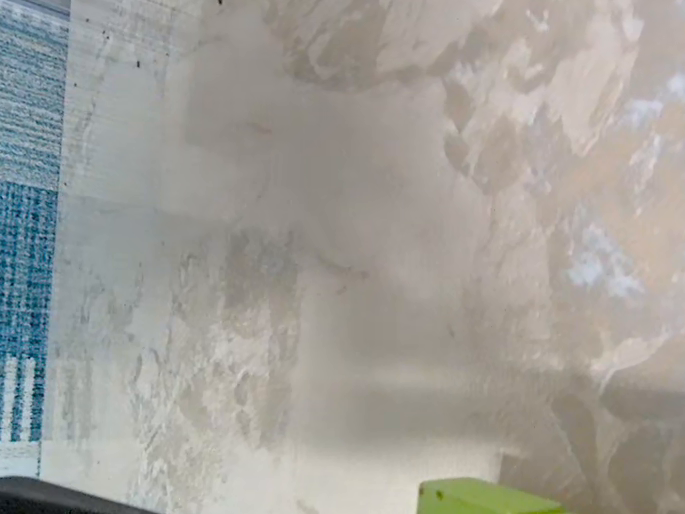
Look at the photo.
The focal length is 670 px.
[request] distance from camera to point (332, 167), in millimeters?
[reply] About 253 millimeters from the camera.
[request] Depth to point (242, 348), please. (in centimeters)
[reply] Point (242, 348) sits about 30.4 centimeters away.
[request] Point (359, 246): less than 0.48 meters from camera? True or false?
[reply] True
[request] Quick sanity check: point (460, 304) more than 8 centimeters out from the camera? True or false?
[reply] True
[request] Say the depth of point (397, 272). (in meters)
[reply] It's roughly 0.211 meters from the lens.
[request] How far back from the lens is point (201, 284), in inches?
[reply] Maybe 13.8 inches.
